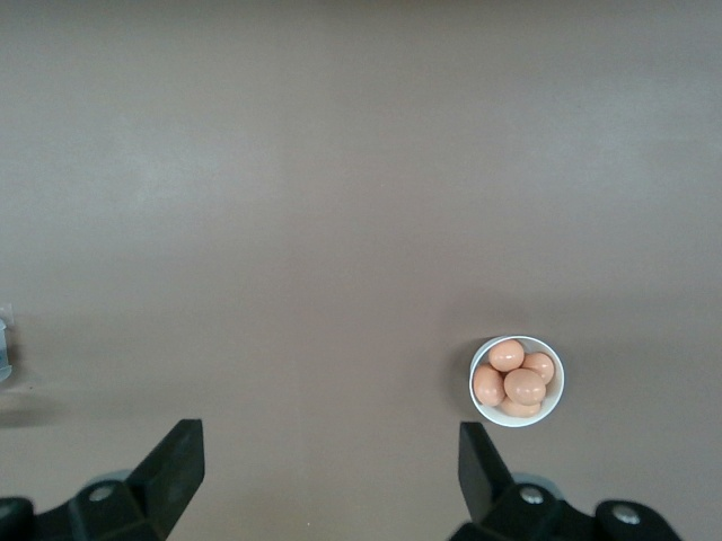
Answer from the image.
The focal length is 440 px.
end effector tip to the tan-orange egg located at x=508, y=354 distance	42.0 cm
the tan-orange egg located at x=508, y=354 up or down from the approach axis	down
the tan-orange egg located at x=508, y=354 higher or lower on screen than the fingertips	higher
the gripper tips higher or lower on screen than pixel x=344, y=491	higher
